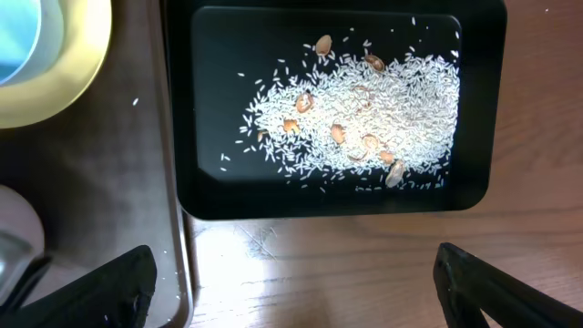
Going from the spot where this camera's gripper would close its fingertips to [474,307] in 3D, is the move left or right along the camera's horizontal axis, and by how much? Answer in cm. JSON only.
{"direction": "right", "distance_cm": 5.1}

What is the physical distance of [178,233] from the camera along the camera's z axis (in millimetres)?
278

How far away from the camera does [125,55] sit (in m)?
0.25

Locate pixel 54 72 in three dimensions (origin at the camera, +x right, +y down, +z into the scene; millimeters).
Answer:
(-190, -73, 237)

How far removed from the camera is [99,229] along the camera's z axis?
0.27 meters

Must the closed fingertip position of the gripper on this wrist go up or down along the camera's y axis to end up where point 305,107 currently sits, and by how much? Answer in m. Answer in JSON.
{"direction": "up", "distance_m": 0.085}

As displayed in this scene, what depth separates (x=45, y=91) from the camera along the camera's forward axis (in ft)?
0.78

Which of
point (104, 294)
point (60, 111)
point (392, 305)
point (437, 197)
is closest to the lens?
point (104, 294)

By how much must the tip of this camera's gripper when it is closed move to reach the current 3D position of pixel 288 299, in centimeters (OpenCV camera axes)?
(0.0, 10.8, 21.3)

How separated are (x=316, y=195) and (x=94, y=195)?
0.20 metres

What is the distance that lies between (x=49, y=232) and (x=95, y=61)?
0.16 meters

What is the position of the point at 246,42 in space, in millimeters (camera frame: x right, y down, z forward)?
(-37, -105, 259)

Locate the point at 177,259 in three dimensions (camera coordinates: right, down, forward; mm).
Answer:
(-107, 93, 283)

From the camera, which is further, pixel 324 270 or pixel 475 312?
pixel 324 270

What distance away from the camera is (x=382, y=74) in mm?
276

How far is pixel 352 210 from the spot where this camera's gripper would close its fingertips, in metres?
0.19

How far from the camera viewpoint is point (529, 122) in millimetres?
308

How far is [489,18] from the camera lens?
0.833 ft

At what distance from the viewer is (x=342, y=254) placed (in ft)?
1.01

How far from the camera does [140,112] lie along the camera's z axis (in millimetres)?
258

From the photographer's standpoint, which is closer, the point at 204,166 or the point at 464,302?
the point at 464,302

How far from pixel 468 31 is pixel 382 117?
0.370ft

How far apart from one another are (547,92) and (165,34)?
377 millimetres

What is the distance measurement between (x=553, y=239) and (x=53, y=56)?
527mm

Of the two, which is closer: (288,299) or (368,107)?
(368,107)

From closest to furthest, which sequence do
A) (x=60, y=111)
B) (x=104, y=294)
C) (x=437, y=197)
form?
(x=104, y=294) < (x=60, y=111) < (x=437, y=197)

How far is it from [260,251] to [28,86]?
24.5 centimetres
